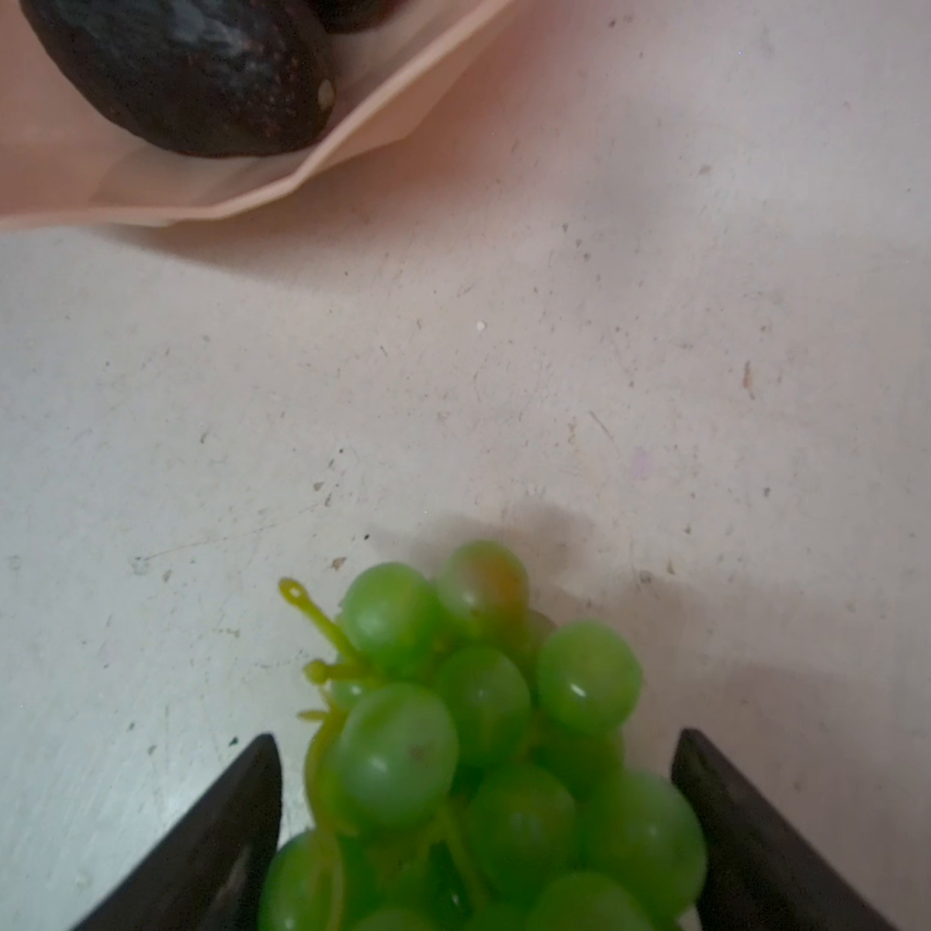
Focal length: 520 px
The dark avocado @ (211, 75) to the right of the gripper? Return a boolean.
False

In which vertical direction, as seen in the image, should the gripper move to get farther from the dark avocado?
Down.

